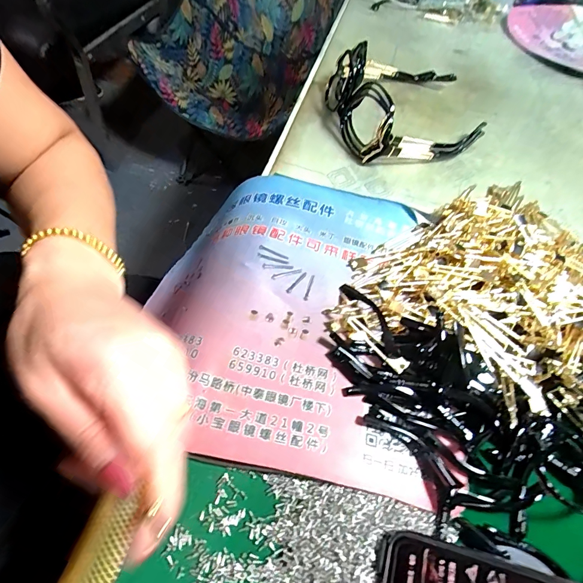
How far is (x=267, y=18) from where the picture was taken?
116.8 cm

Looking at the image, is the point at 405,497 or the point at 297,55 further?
the point at 297,55

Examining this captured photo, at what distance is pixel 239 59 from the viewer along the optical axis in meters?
1.21

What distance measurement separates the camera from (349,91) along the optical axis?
408 millimetres

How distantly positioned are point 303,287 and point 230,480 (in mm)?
148

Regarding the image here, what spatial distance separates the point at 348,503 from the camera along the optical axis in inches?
8.60

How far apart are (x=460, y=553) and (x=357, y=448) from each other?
0.07 metres

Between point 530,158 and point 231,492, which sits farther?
point 530,158

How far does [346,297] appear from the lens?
29.5 centimetres

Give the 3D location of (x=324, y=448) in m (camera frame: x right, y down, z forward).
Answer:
(0.021, 0.101, 0.237)

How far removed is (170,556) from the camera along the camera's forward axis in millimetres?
206

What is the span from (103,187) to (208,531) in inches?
10.87

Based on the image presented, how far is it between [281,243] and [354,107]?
0.20m

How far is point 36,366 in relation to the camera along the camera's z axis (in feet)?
0.52

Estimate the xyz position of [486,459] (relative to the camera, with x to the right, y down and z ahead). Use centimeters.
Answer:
(13.3, 11.5, 25.0)

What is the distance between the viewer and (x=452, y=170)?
0.40 meters

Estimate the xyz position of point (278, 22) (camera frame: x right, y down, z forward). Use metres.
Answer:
(-0.040, -0.840, 1.148)

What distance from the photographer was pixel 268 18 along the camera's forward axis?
116.8 cm

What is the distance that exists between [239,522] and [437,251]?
0.826 feet

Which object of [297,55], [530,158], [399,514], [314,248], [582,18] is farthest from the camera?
[297,55]

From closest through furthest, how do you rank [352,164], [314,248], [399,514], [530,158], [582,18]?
[399,514]
[314,248]
[352,164]
[530,158]
[582,18]

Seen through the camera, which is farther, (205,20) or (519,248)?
(205,20)

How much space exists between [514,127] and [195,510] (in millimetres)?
558
